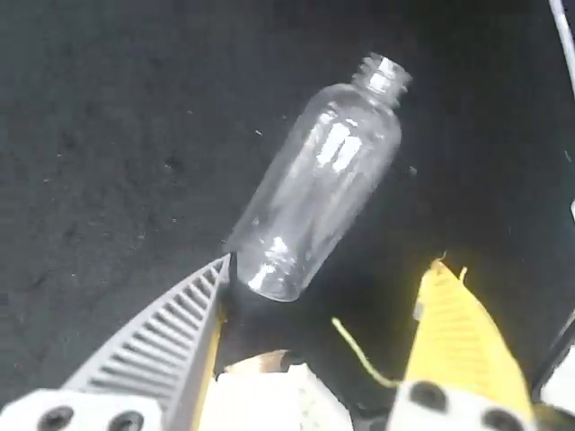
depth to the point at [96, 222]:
0.217 m.
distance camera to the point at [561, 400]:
0.245 m.
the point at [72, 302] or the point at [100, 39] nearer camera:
The point at [100, 39].
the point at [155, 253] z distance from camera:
0.221 m.
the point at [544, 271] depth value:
0.225 m.
